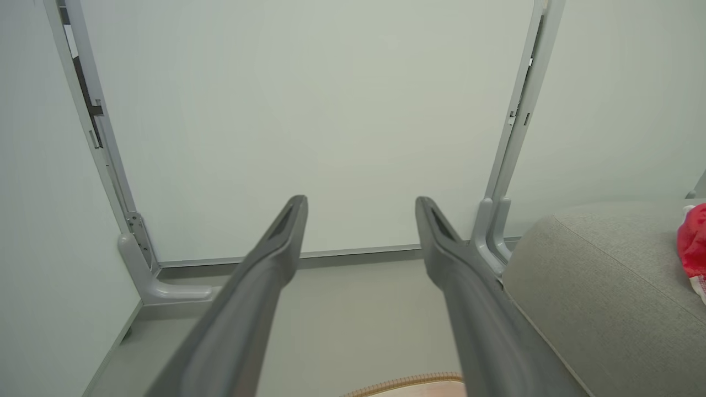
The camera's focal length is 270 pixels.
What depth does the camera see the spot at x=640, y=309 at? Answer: 14.8 inches or so.
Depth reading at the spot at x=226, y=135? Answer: Depth: 23.9 inches.
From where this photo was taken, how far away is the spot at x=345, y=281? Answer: About 31.3 inches.
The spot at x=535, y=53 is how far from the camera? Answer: About 26.2 inches from the camera.
